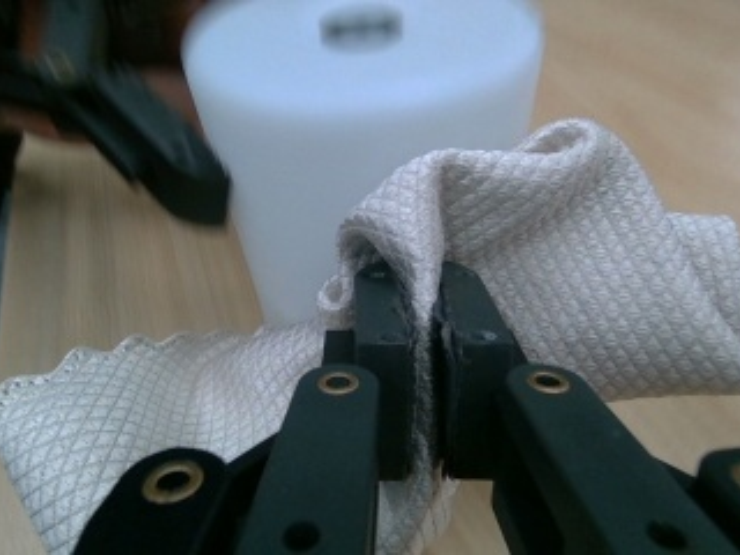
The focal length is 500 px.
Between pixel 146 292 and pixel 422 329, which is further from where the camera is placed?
pixel 146 292

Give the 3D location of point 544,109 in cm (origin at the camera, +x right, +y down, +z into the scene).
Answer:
(10.9, -10.4, 31.1)

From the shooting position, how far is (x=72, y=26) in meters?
0.116

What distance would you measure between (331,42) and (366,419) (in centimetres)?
9.2

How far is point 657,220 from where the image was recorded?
0.096 meters

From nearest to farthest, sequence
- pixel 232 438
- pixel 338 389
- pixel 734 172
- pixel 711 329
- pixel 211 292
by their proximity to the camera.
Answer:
pixel 338 389 < pixel 711 329 < pixel 232 438 < pixel 211 292 < pixel 734 172

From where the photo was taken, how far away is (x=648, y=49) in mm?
358

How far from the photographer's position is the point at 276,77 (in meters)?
0.109

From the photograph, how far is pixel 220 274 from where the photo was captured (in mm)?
234

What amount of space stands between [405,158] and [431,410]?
4.5cm

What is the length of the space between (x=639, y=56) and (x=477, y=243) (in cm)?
33.4

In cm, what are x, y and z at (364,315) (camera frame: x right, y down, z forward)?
(-0.1, 0.6, 8.4)

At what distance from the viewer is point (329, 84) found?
0.106 m

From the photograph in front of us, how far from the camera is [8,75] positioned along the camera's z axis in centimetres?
11.3

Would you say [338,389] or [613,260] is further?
[613,260]

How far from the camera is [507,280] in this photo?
10.9 cm

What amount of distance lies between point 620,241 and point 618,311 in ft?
0.045

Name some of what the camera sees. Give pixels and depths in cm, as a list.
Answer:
- cloth [563, 267]: 10.2 cm
- cylinder [368, 128]: 10.5 cm
